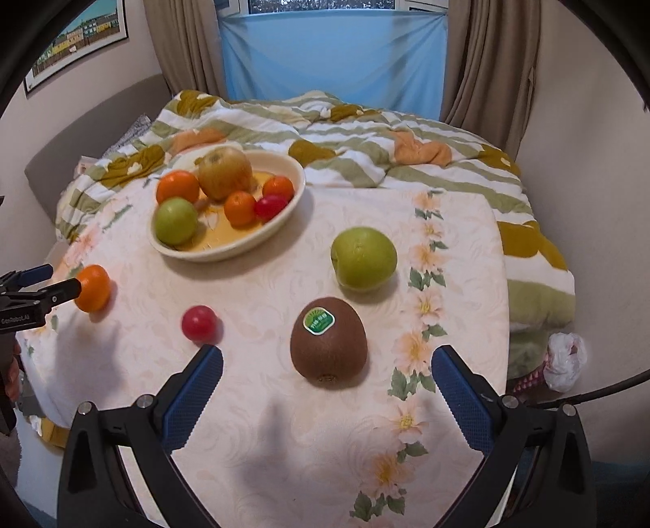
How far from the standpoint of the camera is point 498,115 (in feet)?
2.73

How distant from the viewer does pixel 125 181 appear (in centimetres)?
73.5

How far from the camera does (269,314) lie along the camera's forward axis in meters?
0.21

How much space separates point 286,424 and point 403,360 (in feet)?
0.33

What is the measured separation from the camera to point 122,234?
0.29 metres

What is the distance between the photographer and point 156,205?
26.1cm

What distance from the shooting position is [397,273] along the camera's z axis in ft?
0.75

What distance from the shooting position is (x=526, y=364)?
0.42 m

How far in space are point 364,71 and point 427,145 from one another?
0.76m

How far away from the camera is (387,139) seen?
0.67 metres

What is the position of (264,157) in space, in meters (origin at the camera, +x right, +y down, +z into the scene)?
(-0.086, -0.168, 0.314)

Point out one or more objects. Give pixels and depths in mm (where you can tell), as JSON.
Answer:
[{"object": "kiwi", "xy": [328, 341], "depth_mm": 152}, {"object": "white plastic bag", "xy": [563, 360]}, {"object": "green apple", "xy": [364, 258], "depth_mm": 187}, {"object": "red fruit", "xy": [199, 323], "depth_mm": 179}, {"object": "striped floral quilt", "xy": [366, 146], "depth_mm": 636}, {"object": "cream bowl", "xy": [228, 254], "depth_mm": 222}]

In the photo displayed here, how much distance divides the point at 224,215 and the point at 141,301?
137 mm

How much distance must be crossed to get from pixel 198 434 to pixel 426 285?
23.4 centimetres

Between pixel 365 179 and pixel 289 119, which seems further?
pixel 289 119

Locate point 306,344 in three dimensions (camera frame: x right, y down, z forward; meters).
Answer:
(-0.012, 0.042, 0.154)

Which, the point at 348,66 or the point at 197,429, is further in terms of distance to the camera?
the point at 348,66

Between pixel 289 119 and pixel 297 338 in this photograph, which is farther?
pixel 289 119
